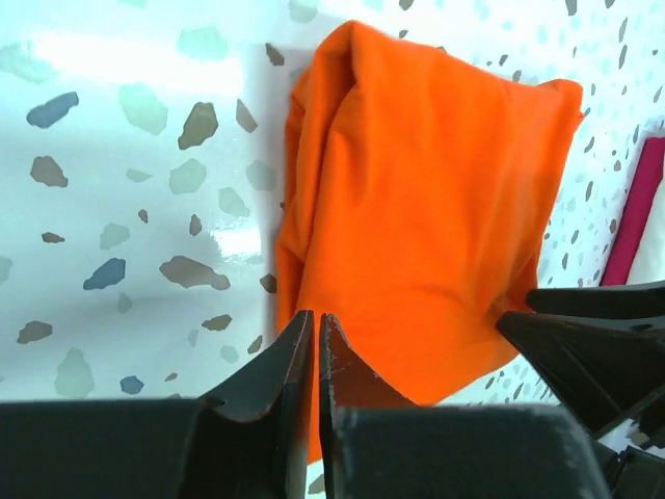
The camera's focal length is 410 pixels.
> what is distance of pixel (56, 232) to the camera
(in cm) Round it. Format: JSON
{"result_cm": 14}
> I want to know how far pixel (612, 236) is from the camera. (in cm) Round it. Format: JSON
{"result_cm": 46}
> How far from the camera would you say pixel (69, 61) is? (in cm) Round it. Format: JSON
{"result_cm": 13}
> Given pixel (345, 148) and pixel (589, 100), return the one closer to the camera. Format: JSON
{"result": "pixel (345, 148)"}
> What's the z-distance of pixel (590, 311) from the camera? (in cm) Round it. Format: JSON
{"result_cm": 26}
